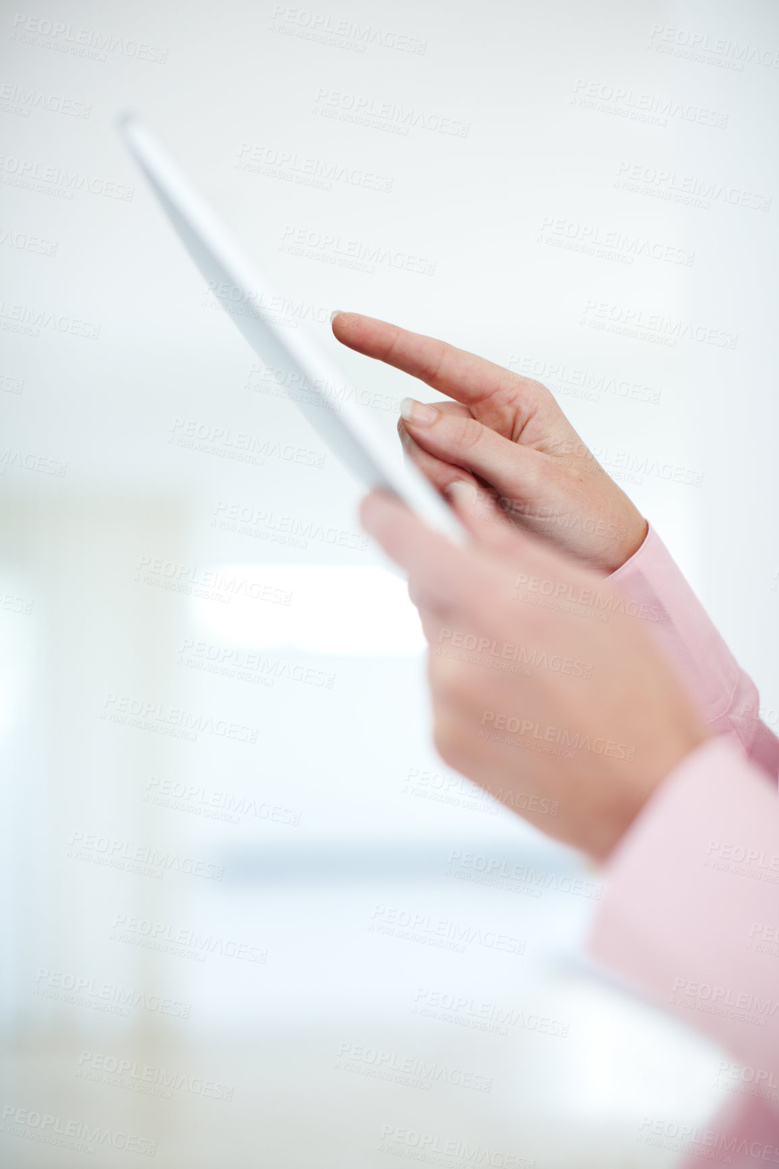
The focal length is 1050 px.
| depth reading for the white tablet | 34.8 cm |
